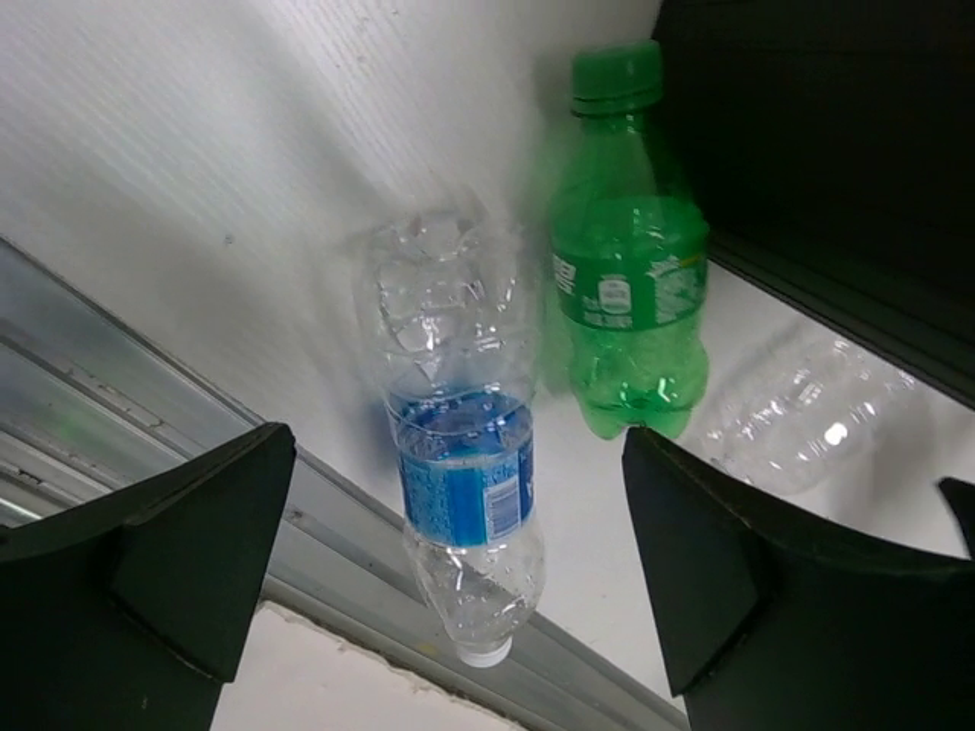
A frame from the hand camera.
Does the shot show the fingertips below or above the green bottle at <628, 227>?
The fingertips appear below the green bottle at <628, 227> in the shot.
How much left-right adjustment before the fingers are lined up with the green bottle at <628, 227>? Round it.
My estimate is 2 inches to the right.
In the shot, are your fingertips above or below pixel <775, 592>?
The fingertips appear above pixel <775, 592> in the shot.
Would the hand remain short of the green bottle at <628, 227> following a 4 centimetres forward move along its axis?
Yes
